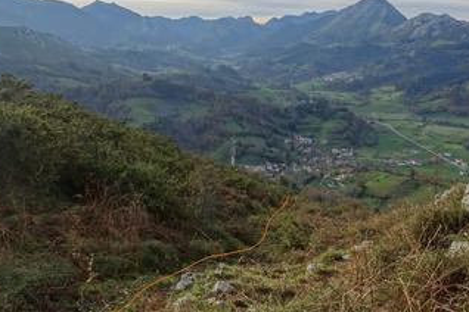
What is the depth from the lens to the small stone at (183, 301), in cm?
610.2
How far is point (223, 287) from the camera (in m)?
6.84
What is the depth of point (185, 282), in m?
7.71
